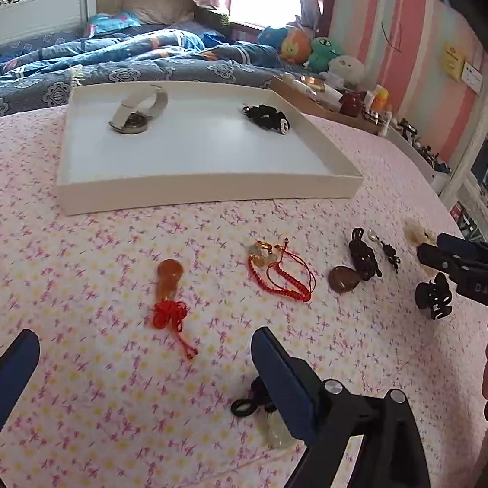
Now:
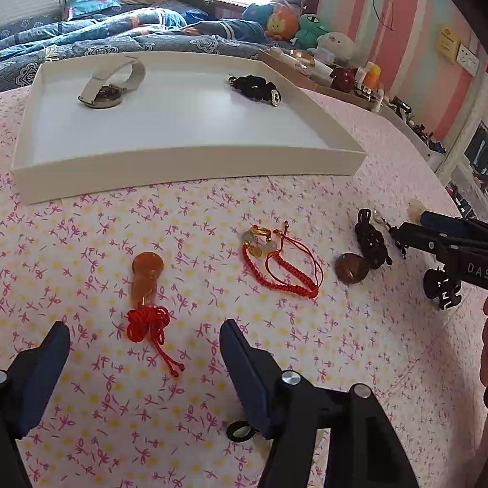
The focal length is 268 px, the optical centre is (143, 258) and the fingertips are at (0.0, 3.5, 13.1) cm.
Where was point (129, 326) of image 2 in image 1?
[154, 316]
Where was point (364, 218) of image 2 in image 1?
[357, 236]
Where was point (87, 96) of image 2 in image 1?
[117, 122]
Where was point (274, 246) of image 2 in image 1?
[274, 258]
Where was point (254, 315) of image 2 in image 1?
[256, 313]
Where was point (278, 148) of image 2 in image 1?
[282, 176]
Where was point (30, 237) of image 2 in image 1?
[71, 242]
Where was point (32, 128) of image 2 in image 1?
[69, 149]
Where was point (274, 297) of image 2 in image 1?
[273, 300]
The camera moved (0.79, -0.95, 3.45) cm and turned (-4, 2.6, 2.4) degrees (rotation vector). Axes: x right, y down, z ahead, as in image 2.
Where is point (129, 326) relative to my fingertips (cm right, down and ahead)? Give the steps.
Match in image 1: (154, 316)
Lens distortion: small
Without the rotation = (154, 316) rotated by (4, -2.6, -2.4) degrees = (144, 296)
Disparity in y = 296 − 326 = -30 px
Pixels from centre = 296 − 258 = 38 px
Depth = (focal length × move down − pixels from centre × move ahead) / disparity = (268 × (-0.95) − 38 × 3.45) / (-30) = (-254.6 − 131.1) / (-30) = -385.7 / (-30) = 12.9 cm
Right of the camera = (x − centre x) × depth / focal length = (129 − 143) × 12.9 / 268 = -0.7 cm
Down from the camera = (y − centre y) × depth / focal length = (326 − 258) × 12.9 / 268 = 3.3 cm
From the fingertips = (right, down, depth) − fingertips = (-0.7, 3.3, 12.9) − (0.0, 3.5, 13.1) = (-0.7, -0.2, -0.2) cm
Is that point where the fingertips would close? yes
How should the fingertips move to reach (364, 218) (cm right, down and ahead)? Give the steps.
Match in image 1: (357, 236)
Lens distortion: too large to triangulate
Depth ≈ 16.3 cm
Right of the camera ≈ 18.3 cm
Down from the camera ≈ -3.2 cm
From the fingertips = (right, down, depth) − fingertips = (18.3, -3.2, 16.3) − (0.0, 3.5, 13.1) = (18.3, -6.7, 3.2) cm
Is that point where the fingertips would close? no
